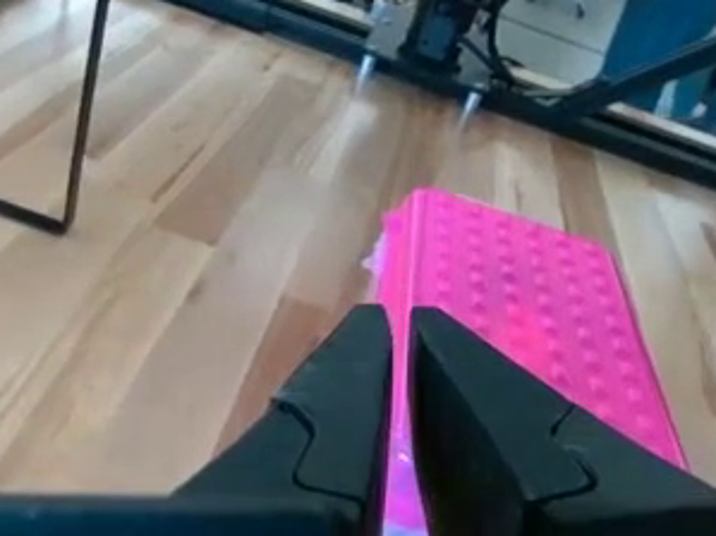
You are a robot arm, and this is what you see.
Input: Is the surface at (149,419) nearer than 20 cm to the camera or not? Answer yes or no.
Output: No
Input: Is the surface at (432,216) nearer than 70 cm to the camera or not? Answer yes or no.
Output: Yes
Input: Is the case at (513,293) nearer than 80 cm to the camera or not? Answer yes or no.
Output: Yes
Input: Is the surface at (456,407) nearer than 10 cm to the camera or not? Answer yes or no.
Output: Yes
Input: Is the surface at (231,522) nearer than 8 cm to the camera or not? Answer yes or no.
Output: Yes
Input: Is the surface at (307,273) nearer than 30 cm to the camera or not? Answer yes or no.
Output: No
